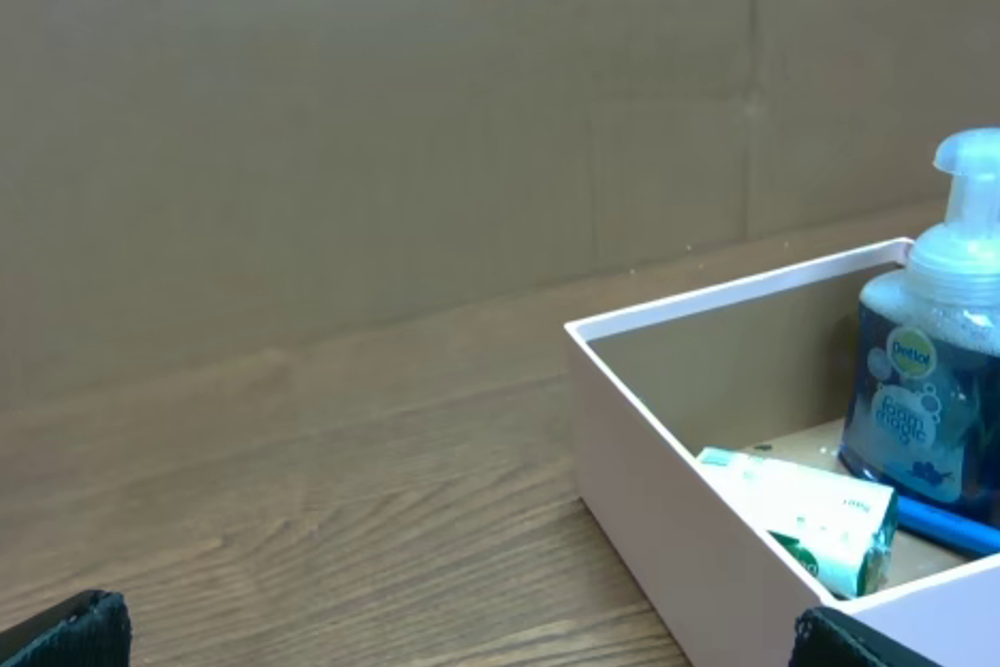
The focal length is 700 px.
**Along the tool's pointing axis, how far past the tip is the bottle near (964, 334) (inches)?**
7.2 in or so.

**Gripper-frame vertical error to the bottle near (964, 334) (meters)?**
It's 0.029 m down in the gripper's frame.

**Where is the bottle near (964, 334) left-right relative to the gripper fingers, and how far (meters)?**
It comes to 0.201 m to the right.

